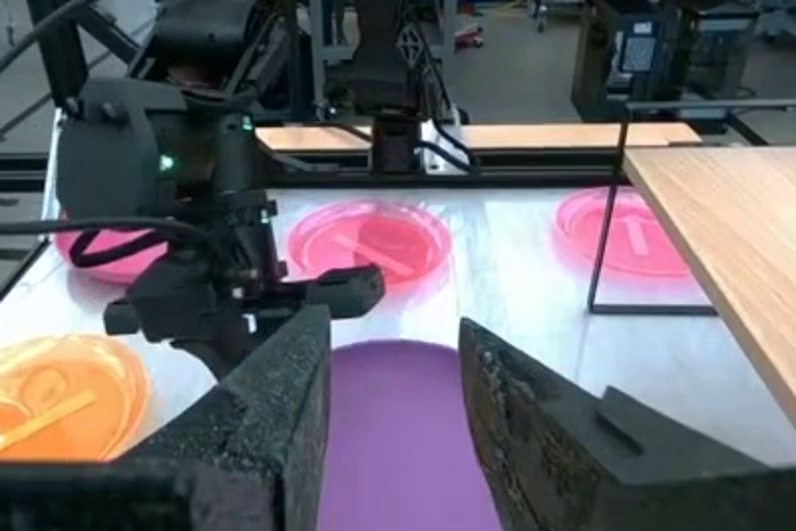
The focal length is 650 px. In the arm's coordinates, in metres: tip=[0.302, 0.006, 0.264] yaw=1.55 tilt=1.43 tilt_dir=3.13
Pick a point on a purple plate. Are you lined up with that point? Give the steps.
Purple plate: at (406, 502)
Spot straight below the gripper: below the image
Gap right in the image ≈ 0.021 m
Gap up in the image ≈ 0.170 m
Image right, in the arm's axes = (cos(yaw), sin(yaw)) = (cos(1.55), sin(1.55)) = (0.021, 1.000)
Image up, in the arm's axes = (-sin(yaw), cos(yaw)) = (-1.000, 0.021)
Move = gap right · image right + gap up · image up = 0.021 · (0.021, 1.000) + 0.170 · (-1.000, 0.021) = (-0.170, 0.025) m
Goal = tip + move = (0.302, 0.006) + (-0.170, 0.025) = (0.132, 0.031) m
Length of the move = √((-0.170)² + 0.025²) = 0.172 m
Lined up (within 0.02 m)? 0.172 ≥ 0.02, so no
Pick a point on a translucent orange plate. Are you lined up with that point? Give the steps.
Translucent orange plate: at (48, 402)
Spot straight below the gripper: below the image
Gap right in the image ≈ -0.225 m
Gap up in the image ≈ 0.250 m
Image right, in the arm's axes = (cos(yaw), sin(yaw)) = (cos(1.55), sin(1.55)) = (0.021, 1.000)
Image up, in the arm's axes = (-sin(yaw), cos(yaw)) = (-1.000, 0.021)
Move = gap right · image right + gap up · image up = -0.225 · (0.021, 1.000) + 0.250 · (-1.000, 0.021) = (-0.255, -0.220) m
Goal = tip + move = (0.302, 0.006) + (-0.255, -0.220) = (0.047, -0.214) m
Length of the move = √((-0.255)² + (-0.220)²) = 0.337 m
Lined up (within 0.02 m)? 0.337 ≥ 0.02, so no
